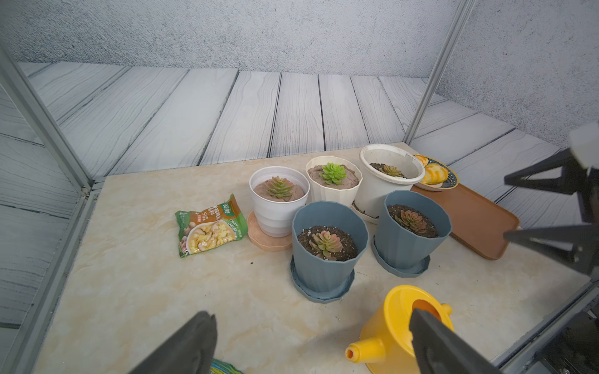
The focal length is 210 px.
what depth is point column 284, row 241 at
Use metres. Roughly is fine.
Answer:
about 0.47 m
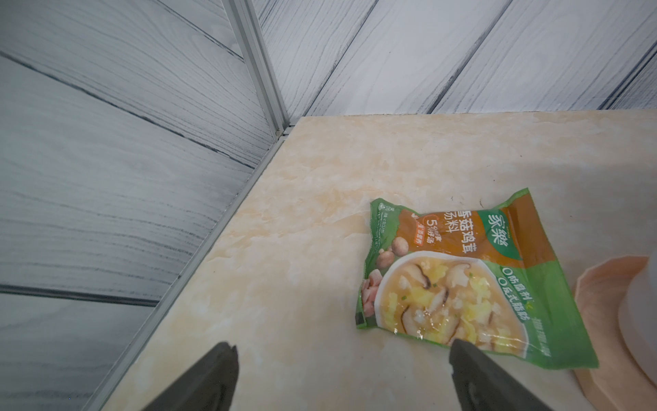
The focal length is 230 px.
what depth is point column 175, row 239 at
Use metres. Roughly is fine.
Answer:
about 0.29 m
